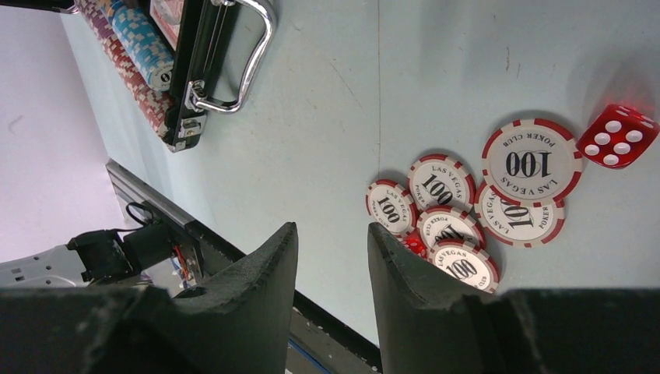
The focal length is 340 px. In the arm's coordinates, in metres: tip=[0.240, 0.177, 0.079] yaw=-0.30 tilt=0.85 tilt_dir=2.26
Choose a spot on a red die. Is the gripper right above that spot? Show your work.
Red die: at (619, 136)
Going straight down, the gripper lands at: (415, 179)
Error right in the picture ~ 0.083 m
Error up in the picture ~ 0.047 m
Picture right, in the arm's axes = (cos(yaw), sin(yaw)) = (cos(-0.30), sin(-0.30)) = (0.955, -0.296)
Picture up, in the arm's axes = (-sin(yaw), cos(yaw)) = (0.296, 0.955)
Move = error right * picture right + error up * picture up = 0.083 * (0.955, -0.296) + 0.047 * (0.296, 0.955) = (0.093, 0.020) m
New position = tip + move = (0.240, 0.177) + (0.093, 0.020) = (0.333, 0.197) m
Length of the move = sqrt(0.093**2 + 0.020**2) = 0.095 m
Lined up (within 0.02 m)? 0.095 >= 0.02, so no
